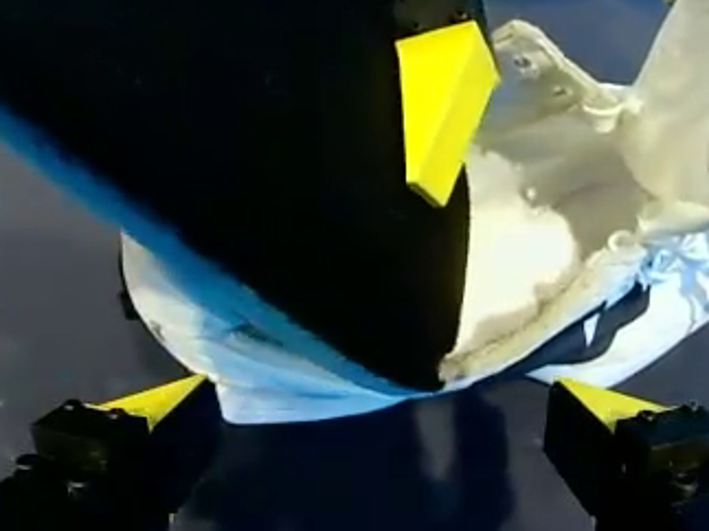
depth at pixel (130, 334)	196 mm
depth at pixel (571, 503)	174 mm
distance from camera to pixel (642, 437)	65 mm
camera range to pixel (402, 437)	186 mm
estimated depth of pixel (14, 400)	178 mm
